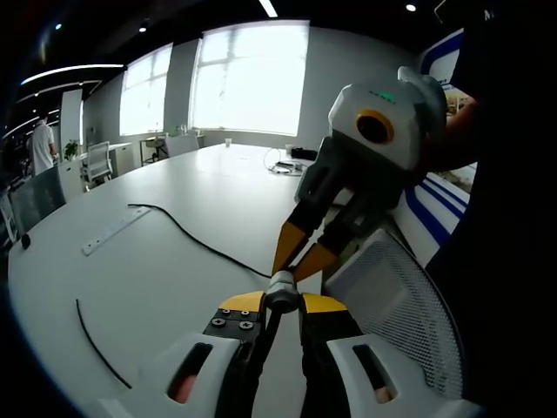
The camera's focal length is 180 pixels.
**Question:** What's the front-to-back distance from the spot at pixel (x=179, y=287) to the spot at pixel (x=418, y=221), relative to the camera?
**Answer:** 141cm

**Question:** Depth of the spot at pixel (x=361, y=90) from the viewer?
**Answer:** 9cm

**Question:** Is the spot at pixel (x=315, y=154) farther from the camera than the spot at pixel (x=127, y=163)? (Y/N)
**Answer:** N

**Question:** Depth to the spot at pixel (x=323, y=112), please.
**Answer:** 208cm

